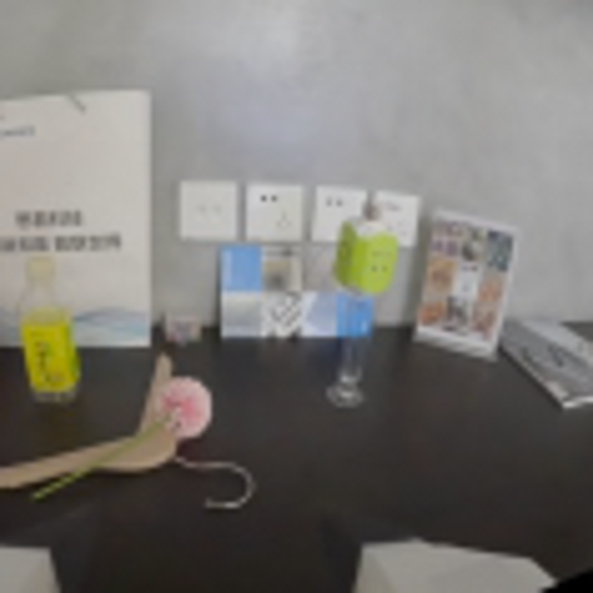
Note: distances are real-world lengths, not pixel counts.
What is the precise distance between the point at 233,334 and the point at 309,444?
0.855ft

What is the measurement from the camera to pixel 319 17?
22.73 inches

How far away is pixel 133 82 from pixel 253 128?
18.8 cm

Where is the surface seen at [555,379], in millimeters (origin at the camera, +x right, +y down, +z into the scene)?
(428, 126, 607)

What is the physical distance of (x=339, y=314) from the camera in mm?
694

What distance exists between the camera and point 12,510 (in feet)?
0.93

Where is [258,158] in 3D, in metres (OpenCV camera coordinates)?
(-0.050, -0.205, 0.628)

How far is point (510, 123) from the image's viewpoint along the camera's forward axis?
70.8 cm

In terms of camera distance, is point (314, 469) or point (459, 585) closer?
point (459, 585)

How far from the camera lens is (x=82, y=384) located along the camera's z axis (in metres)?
0.48

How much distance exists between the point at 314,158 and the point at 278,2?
0.830ft

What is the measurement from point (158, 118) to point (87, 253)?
0.732 ft

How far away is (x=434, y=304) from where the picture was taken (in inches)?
27.89

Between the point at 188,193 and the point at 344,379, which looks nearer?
the point at 344,379

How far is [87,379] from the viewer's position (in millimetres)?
497

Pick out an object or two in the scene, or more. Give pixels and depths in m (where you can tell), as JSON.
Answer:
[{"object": "dark counter", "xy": [464, 469], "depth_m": 0.417}, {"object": "wall sockets", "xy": [278, 213], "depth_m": 0.652}, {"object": "small glass", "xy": [349, 379]}]

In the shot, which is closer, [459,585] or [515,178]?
[459,585]

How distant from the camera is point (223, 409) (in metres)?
0.48
